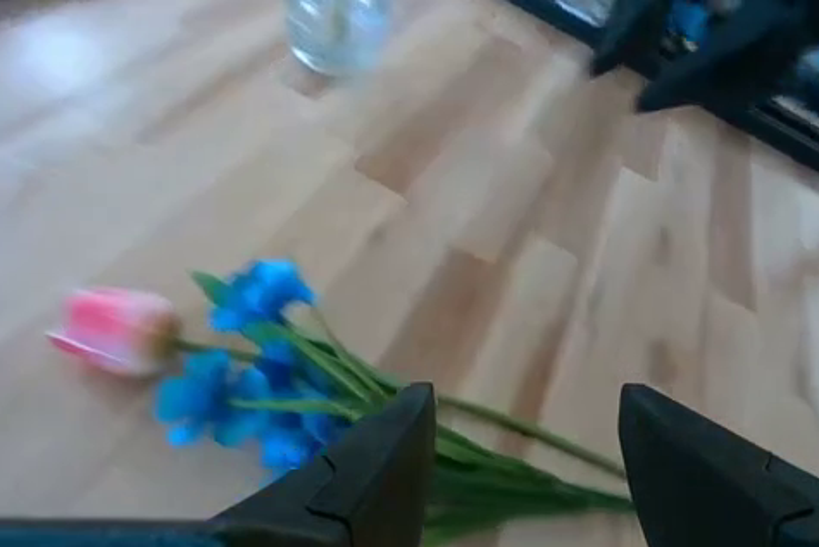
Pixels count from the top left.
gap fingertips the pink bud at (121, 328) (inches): 7.4
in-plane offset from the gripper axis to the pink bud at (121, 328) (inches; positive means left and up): (6.0, -0.9)
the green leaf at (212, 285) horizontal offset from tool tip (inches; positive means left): 4.9
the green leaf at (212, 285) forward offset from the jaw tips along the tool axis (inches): 5.0
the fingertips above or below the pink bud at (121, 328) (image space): below
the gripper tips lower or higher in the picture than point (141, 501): higher
